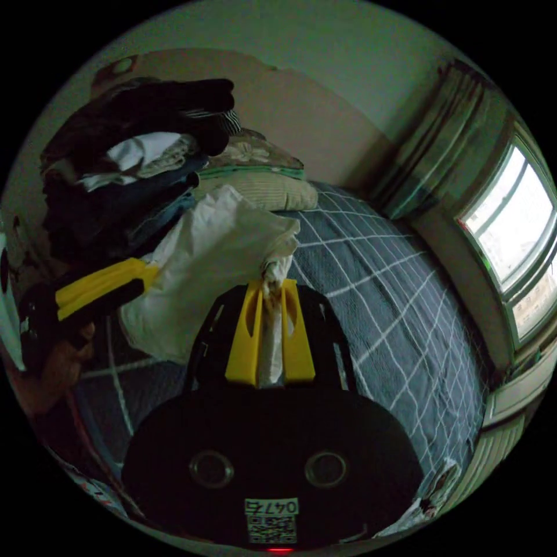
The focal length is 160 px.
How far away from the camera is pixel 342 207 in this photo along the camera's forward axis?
99.9 centimetres

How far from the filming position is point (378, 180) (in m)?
1.276

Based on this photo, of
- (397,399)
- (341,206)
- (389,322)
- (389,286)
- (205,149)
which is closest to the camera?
(205,149)

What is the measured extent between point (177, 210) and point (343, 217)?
0.886m

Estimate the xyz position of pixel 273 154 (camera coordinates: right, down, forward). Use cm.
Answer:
(-2.7, -54.5, 57.3)

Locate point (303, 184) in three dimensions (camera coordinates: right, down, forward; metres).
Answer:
(0.108, -0.443, 0.660)

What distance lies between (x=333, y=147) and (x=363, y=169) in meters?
0.452

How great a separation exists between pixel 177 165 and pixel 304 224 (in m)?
0.566

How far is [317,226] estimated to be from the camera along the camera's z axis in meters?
0.737

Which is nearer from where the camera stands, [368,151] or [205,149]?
[205,149]

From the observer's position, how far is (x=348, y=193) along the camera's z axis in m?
1.265

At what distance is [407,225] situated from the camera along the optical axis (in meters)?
1.425

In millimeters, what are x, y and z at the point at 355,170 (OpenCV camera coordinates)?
(692, -1019, 1195)

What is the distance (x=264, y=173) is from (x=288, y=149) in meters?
0.583

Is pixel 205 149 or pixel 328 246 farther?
pixel 328 246

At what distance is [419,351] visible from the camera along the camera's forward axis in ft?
1.777

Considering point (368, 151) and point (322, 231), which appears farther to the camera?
point (368, 151)

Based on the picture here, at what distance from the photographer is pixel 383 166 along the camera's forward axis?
1.193m

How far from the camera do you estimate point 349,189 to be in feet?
4.460

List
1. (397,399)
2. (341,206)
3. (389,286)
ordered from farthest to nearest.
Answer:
(341,206) > (389,286) > (397,399)

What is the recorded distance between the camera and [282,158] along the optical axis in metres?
0.579

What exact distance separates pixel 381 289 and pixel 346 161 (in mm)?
1143

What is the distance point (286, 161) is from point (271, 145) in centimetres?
15.2
